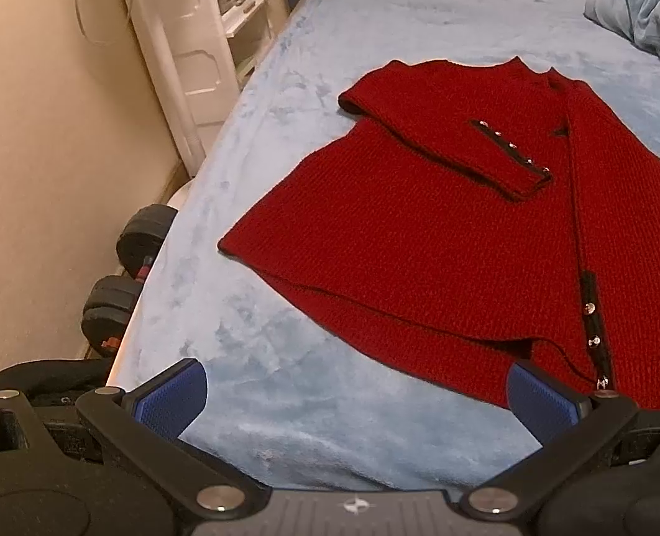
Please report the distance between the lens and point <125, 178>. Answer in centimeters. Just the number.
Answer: 110.7
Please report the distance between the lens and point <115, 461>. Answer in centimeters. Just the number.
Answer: 7.4
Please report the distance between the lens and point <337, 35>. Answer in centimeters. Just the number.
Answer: 98.8
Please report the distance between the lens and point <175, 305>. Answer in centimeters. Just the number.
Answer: 47.6
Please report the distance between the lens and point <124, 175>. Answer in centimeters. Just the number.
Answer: 110.1
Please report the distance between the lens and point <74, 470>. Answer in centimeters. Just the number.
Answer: 6.2
